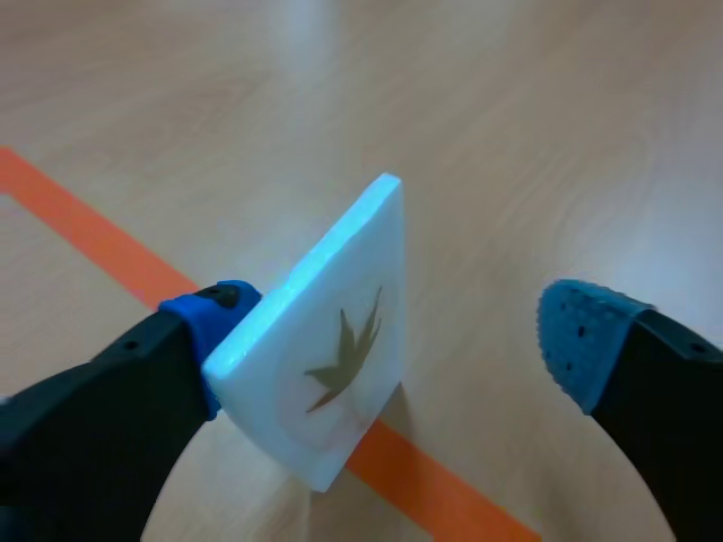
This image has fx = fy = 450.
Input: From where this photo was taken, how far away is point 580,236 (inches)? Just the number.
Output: 8.0
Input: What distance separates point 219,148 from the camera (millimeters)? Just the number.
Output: 238
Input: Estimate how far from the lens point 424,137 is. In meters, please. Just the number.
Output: 0.244
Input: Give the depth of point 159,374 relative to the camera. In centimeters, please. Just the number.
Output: 8.3
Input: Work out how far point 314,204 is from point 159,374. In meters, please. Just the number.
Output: 0.141
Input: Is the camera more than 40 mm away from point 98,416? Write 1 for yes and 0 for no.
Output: 1
